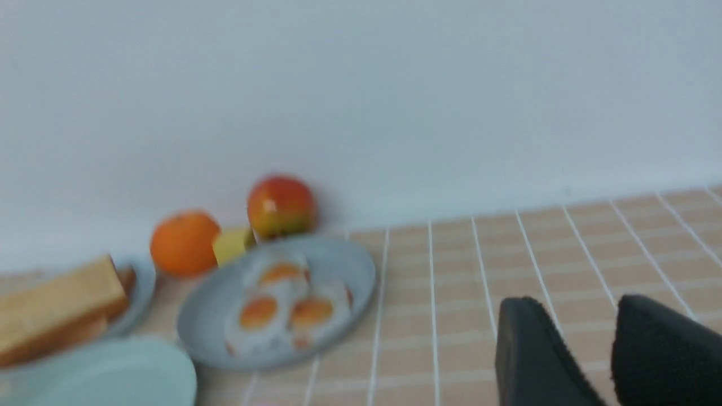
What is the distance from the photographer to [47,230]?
0.68 meters

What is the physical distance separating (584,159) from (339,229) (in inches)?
11.42

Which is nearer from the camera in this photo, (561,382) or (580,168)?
(561,382)

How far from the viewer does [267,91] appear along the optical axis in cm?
56.0

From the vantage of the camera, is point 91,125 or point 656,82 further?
point 91,125

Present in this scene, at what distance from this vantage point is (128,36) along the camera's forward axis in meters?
0.54

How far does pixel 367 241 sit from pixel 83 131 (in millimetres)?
357

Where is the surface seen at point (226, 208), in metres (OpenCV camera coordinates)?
(-0.181, -0.005, 0.639)

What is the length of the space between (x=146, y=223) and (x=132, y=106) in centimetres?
15.5

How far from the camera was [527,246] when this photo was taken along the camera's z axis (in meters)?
0.51

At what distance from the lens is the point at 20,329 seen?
477mm

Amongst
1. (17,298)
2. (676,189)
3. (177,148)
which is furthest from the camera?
(177,148)

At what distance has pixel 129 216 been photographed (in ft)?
2.15

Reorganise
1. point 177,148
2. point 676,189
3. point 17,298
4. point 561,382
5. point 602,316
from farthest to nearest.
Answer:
point 177,148 → point 676,189 → point 17,298 → point 602,316 → point 561,382

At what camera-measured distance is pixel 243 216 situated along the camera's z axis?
0.64 metres

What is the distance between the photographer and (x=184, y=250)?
562 mm

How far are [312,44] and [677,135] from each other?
15.60 inches

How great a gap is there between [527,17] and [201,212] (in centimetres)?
40.6

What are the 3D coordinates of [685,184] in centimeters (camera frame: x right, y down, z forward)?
(34.0, -3.0, 55.7)

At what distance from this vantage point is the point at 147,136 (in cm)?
59.9

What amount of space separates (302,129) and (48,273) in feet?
1.26

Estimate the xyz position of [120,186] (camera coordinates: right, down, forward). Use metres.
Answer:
(-0.310, -0.032, 0.636)

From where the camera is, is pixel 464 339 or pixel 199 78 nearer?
pixel 464 339
